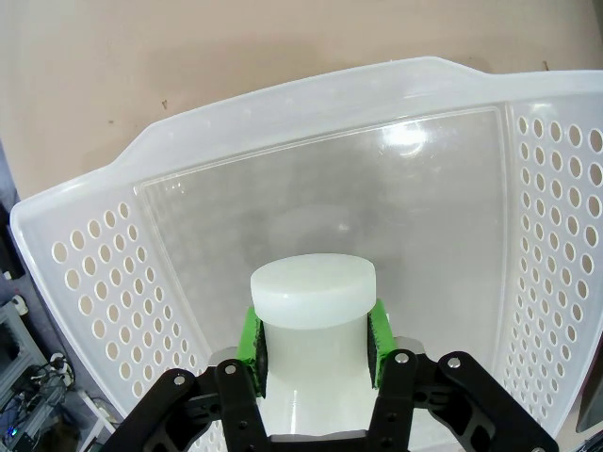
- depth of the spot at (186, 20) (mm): 129
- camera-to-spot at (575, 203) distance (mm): 101
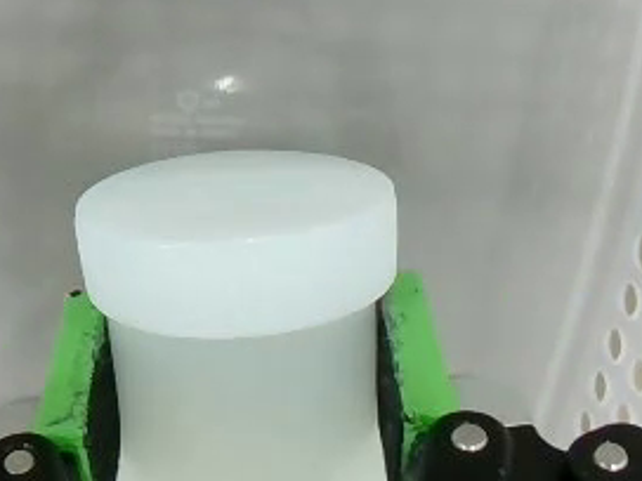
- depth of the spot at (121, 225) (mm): 125
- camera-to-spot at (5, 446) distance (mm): 106
